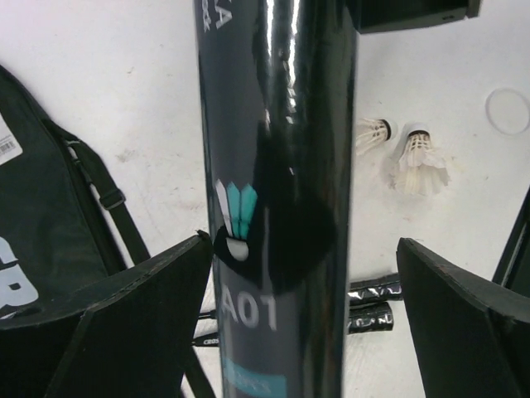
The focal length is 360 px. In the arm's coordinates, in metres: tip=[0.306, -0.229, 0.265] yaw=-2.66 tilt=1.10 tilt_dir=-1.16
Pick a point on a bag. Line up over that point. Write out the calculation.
Bag: pixel (41, 249)
Going straight down, the gripper lands at: (302, 244)
Offset right in the picture ≈ -0.239 m
Offset up in the picture ≈ 0.013 m
Picture right, in the arm's axes = (cos(yaw), sin(yaw)) = (cos(-2.66), sin(-2.66)) = (-0.886, -0.463)
Picture up, in the arm's axes = (-sin(yaw), cos(yaw)) = (0.463, -0.886)
Move = offset right · picture right + offset up · picture up = -0.239 · (-0.886, -0.463) + 0.013 · (0.463, -0.886) = (0.218, 0.099) m
New position = tip + move = (0.306, -0.229) + (0.218, 0.099) = (0.524, -0.130) m
Length of the move = √(0.218² + 0.099²) = 0.239 m
Already lined up (within 0.02 m)? 0.239 ≥ 0.02, so no
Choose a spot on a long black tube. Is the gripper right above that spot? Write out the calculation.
Long black tube: pixel (276, 43)
Going straight down, the gripper lands at: (302, 244)
Offset right in the picture ≈ -0.015 m
Offset up in the picture ≈ 0.062 m
Picture right, in the arm's axes = (cos(yaw), sin(yaw)) = (cos(-2.66), sin(-2.66)) = (-0.886, -0.463)
Picture up, in the arm's axes = (-sin(yaw), cos(yaw)) = (0.463, -0.886)
Move = offset right · picture right + offset up · picture up = -0.015 · (-0.886, -0.463) + 0.062 · (0.463, -0.886) = (0.042, -0.048) m
New position = tip + move = (0.306, -0.229) + (0.042, -0.048) = (0.348, -0.277) m
Length of the move = √(0.042² + (-0.048)²) = 0.064 m
Lined up (within 0.02 m)? 0.064 ≥ 0.02, so no
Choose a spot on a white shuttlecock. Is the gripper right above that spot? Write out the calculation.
White shuttlecock: pixel (420, 173)
Going straight down, the gripper lands at: (302, 244)
Offset right in the picture ≈ 0.165 m
Offset up in the picture ≈ 0.111 m
Picture right, in the arm's axes = (cos(yaw), sin(yaw)) = (cos(-2.66), sin(-2.66)) = (-0.886, -0.463)
Picture up, in the arm's axes = (-sin(yaw), cos(yaw)) = (0.463, -0.886)
Move = offset right · picture right + offset up · picture up = 0.165 · (-0.886, -0.463) + 0.111 · (0.463, -0.886) = (-0.095, -0.175) m
New position = tip + move = (0.306, -0.229) + (-0.095, -0.175) = (0.211, -0.404) m
Length of the move = √((-0.095)² + (-0.175)²) = 0.199 m
Lined up (within 0.02 m)? 0.199 ≥ 0.02, so no
